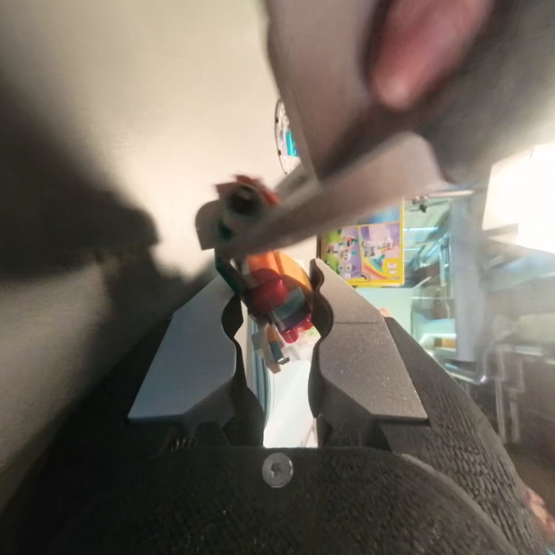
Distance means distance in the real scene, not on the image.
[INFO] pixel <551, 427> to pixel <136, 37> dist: 483.0 centimetres
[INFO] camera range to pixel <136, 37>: 8.9 centimetres
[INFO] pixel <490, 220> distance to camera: 63.6 centimetres
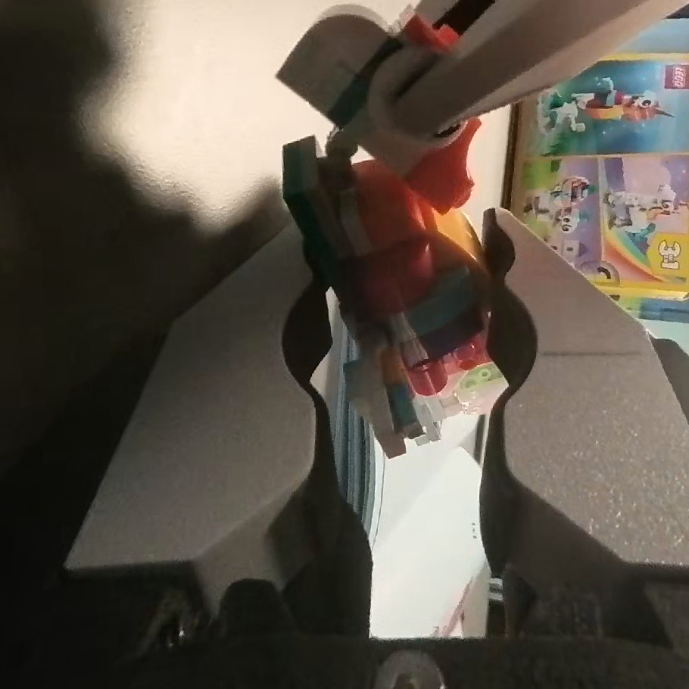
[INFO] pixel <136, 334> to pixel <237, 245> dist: 3.1 centimetres
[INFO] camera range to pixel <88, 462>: 8.1 centimetres
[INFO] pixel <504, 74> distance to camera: 7.6 centimetres
